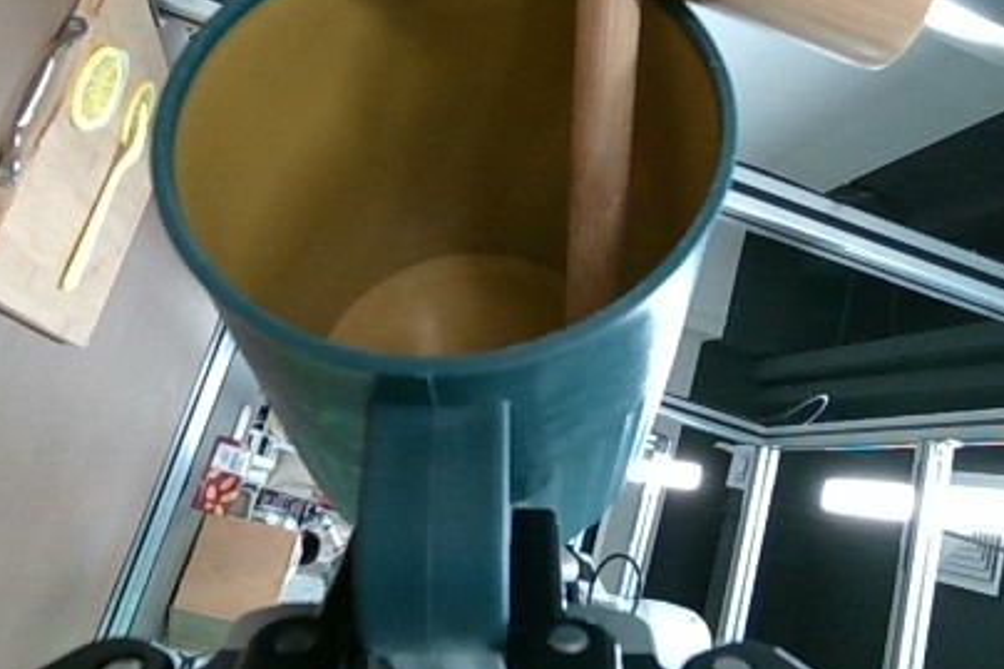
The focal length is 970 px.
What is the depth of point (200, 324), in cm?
168.7
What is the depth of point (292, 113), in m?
0.16
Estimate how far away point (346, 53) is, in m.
0.16
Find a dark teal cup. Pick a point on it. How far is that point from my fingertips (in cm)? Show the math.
Where the fingertips would meet: pixel (454, 561), depth ≈ 16.4 cm
Dark teal cup: pixel (366, 125), depth ≈ 17.1 cm
Forward = object depth - fingertip depth = 17.1 - 16.4 = 0.7 cm
Right of the fingertips ≈ -1.6 cm
Down from the fingertips ≈ -7.5 cm
Straight-line distance = √(forward² + right² + down²) = √(0.7² + (-1.6)² + (-7.5)²) = 7.7 cm
